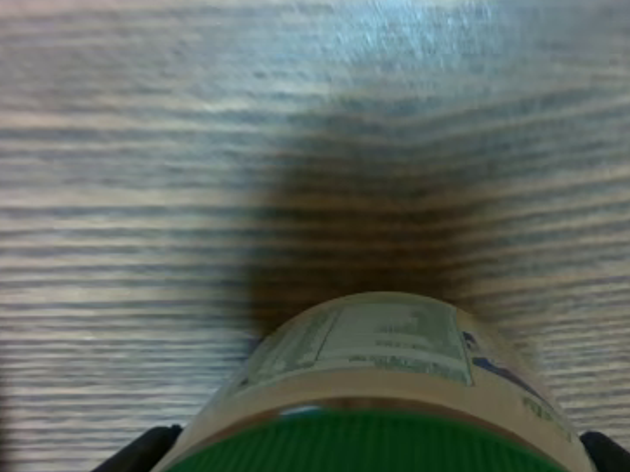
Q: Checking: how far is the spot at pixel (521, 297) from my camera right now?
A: About 0.117m.
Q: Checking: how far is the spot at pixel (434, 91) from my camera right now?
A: About 0.113m.
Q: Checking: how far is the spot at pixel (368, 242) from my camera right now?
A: About 0.119m.
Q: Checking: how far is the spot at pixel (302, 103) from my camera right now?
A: About 0.116m.
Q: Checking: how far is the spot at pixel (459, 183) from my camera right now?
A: About 0.115m.
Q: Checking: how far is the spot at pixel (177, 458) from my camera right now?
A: About 0.068m.
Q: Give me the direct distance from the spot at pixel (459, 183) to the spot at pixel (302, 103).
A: About 0.036m.
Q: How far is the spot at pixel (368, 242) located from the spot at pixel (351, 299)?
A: About 0.013m.
